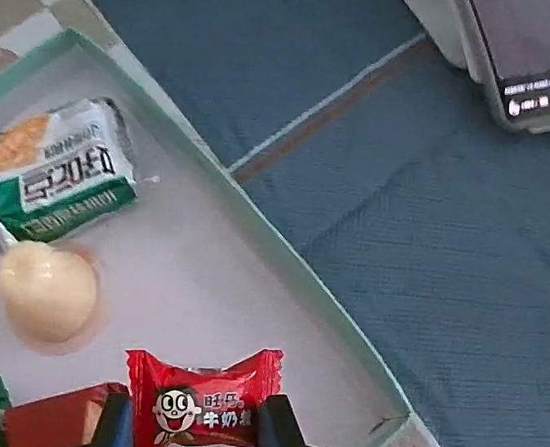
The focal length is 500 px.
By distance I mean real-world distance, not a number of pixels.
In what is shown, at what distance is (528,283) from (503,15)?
0.122 meters

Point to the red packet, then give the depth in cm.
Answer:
[51,419], 14.8 cm

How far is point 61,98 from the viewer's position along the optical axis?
0.234 m

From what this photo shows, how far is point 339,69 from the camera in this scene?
0.240 metres

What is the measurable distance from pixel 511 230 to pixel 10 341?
0.732ft

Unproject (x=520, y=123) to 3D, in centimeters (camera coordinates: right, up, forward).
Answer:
(11.6, 4.8, 21.3)

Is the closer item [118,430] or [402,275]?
[118,430]

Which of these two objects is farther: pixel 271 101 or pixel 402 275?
pixel 271 101

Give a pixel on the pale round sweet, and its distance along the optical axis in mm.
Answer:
(46,297), 163 mm

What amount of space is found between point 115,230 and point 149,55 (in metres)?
0.100

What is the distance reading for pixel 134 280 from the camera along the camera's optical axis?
0.197 m

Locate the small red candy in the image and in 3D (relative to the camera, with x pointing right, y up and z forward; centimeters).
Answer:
(203, 411), at (-1.6, -4.5, 11.3)

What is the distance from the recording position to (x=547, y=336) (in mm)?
188

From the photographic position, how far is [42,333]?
180 millimetres

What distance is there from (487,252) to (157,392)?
6.02 inches

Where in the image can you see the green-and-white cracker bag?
(59,182)

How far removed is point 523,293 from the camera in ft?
0.641

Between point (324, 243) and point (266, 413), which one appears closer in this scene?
point (266, 413)

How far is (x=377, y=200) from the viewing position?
21.2cm

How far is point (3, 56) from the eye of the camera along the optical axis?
25.1 cm

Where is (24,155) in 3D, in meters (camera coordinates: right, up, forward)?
(-0.104, 0.031, 0.191)
